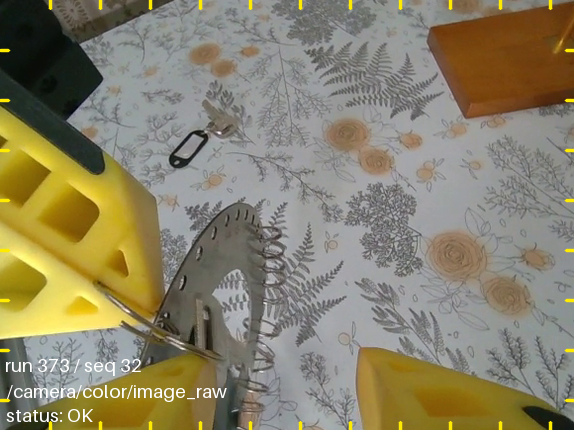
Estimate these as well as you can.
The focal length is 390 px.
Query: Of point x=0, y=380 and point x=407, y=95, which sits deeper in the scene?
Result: point x=407, y=95
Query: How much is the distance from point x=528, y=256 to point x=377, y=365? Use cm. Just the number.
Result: 25.3
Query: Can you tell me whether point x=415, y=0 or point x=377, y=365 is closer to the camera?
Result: point x=377, y=365
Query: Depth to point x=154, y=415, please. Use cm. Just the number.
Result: 6.3
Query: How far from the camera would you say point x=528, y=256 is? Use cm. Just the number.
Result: 27.8
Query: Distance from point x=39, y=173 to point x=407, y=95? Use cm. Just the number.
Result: 35.8
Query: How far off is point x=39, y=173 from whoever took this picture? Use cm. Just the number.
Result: 8.8
